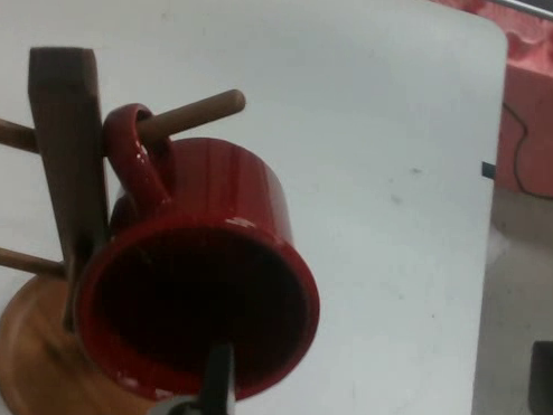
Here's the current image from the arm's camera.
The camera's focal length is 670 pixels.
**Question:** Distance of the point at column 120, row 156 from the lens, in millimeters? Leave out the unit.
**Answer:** 263

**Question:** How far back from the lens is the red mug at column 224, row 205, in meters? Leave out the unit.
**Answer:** 0.266

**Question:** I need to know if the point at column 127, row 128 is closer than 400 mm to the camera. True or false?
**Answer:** true

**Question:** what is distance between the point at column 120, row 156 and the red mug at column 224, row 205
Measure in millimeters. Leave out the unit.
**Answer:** 44

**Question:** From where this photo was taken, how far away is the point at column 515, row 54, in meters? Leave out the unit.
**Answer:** 1.121

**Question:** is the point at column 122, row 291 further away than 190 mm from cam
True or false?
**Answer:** true

